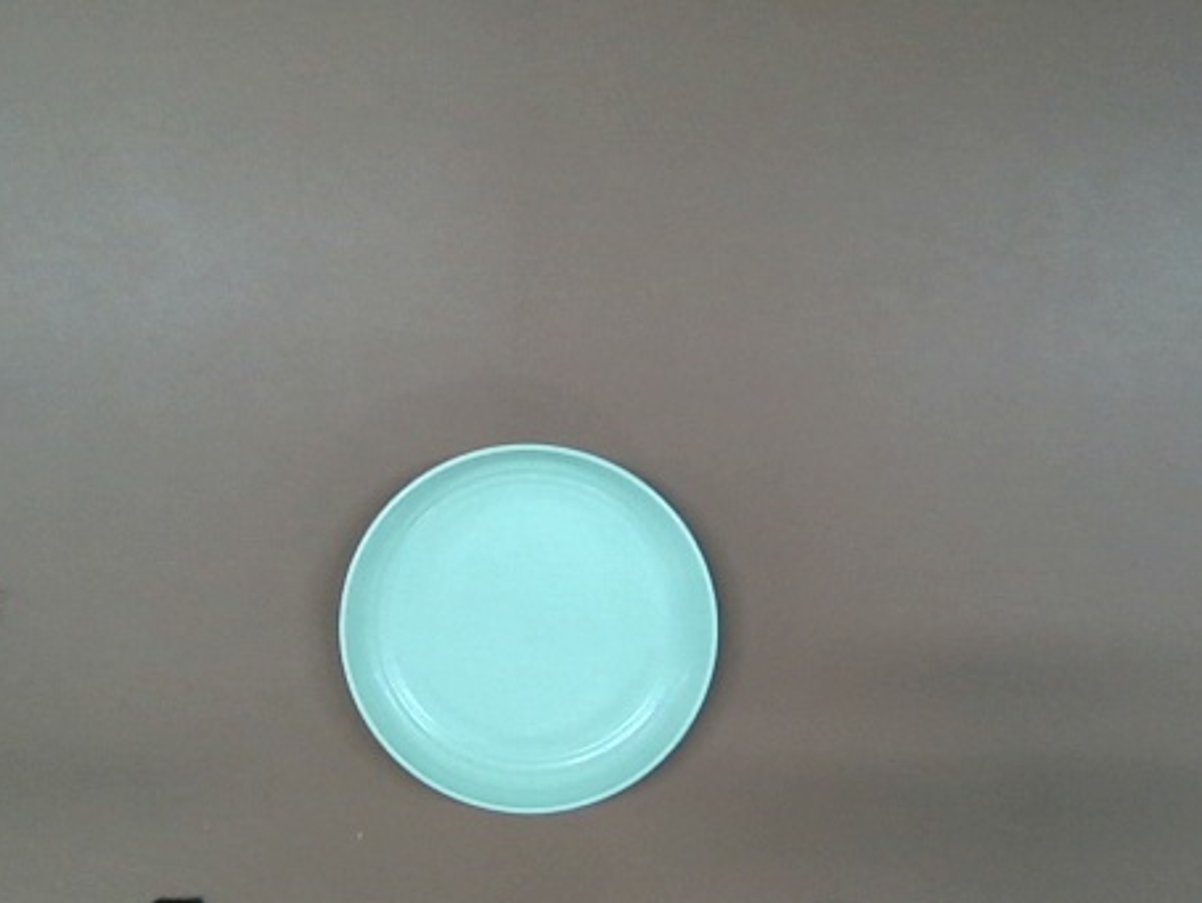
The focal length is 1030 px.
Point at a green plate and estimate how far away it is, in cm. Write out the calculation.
Location: (530, 628)
Edges: (340, 628), (716, 628)
Apparent size = 716 − 340 = 376 px
Real size ≈ 19.9 cm
Distance = focal length × real size ÷ apparent size = 1030 × 19.9 ÷ 376 = 54.5 cm
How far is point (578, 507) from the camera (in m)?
0.548
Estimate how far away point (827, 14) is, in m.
0.519
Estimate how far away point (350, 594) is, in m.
0.537
